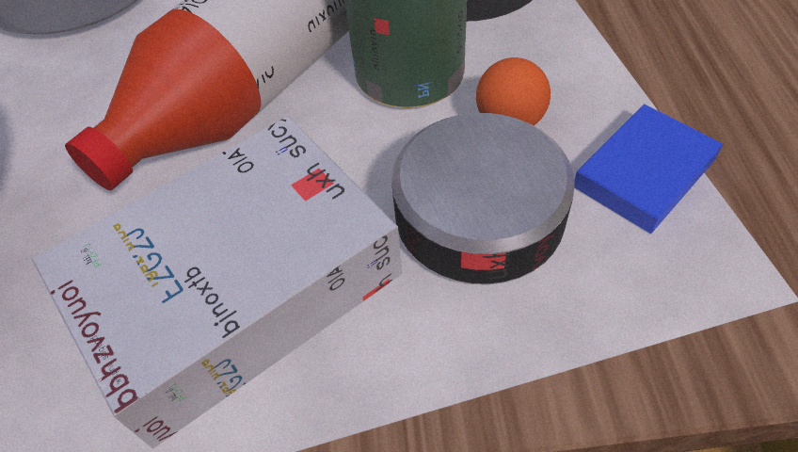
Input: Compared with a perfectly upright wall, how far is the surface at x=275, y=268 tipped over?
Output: 90°
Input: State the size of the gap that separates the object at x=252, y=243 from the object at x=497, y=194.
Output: 0.9 centimeters
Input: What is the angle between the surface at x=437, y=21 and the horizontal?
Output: 90°
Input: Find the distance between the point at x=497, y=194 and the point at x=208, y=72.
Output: 15.3 centimeters
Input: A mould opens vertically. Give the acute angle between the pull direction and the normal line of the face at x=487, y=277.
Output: 90°
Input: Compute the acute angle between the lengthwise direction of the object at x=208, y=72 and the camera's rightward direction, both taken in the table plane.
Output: 55°
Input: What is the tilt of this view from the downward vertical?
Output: 36°
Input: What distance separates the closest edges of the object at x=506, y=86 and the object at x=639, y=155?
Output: 3.4 centimeters
